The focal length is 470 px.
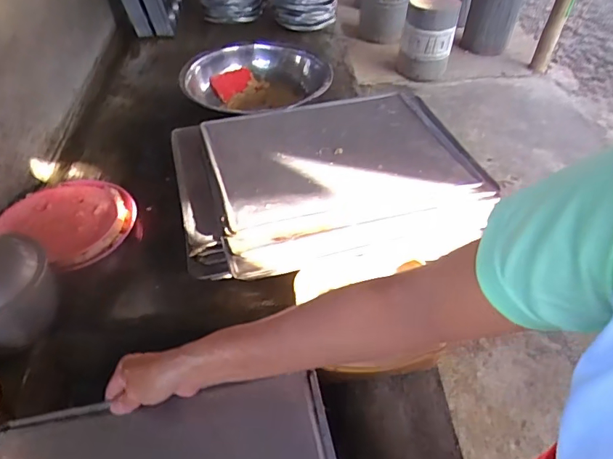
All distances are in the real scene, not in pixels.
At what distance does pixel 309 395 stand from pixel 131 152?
67.8 centimetres

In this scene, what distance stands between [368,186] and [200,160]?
0.996 feet

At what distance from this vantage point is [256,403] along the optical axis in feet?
1.58

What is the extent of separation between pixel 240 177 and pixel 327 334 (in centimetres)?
40.4

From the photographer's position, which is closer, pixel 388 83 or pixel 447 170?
pixel 447 170

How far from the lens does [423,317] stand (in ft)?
1.30

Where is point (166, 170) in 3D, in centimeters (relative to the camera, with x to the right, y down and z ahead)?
(-27.7, -11.7, 92.3)

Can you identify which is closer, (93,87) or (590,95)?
(93,87)

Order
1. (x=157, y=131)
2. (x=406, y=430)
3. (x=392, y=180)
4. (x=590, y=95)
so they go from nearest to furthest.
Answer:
(x=406, y=430)
(x=392, y=180)
(x=157, y=131)
(x=590, y=95)

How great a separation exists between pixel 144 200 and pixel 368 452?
57.7cm

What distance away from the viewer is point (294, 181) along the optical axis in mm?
762

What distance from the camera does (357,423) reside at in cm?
59.3

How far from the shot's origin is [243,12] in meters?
1.40

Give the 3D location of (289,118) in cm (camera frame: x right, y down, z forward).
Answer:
(-3.3, -21.6, 90.1)

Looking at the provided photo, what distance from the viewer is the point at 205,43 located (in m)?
1.39

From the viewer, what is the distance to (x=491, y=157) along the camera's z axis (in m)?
2.07

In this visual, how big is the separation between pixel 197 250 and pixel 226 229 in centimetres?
6.0

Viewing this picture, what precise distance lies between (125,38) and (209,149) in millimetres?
672

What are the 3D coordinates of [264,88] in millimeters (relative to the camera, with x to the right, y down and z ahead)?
(-102, -343, 1137)

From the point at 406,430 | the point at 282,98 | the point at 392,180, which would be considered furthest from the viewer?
the point at 282,98

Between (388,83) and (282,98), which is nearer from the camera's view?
(282,98)

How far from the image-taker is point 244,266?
0.66 m

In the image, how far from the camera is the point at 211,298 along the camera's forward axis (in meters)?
0.72
